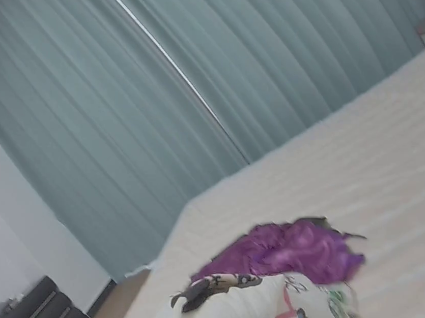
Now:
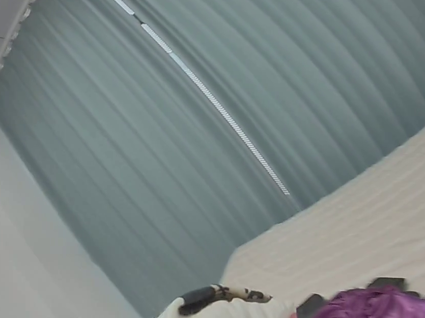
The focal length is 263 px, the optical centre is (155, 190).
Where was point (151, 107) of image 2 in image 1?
[109, 64]
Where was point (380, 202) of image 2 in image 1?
[319, 153]
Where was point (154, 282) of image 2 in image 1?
[116, 236]
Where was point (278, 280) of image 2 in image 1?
[218, 226]
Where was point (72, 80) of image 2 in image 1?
[31, 37]
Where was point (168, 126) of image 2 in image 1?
[125, 82]
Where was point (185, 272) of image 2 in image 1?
[144, 225]
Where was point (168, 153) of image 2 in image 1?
[125, 108]
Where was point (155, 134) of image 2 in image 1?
[112, 90]
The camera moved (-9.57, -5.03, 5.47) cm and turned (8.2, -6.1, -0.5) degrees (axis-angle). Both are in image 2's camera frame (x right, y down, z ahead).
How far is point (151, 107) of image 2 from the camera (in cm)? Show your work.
Same point in image 1: (109, 64)
Lens distortion: too large to triangulate
Depth: about 166.6 cm
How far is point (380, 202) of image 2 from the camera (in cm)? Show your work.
Same point in image 1: (319, 153)
Lens distortion: too large to triangulate
Depth: about 71.0 cm
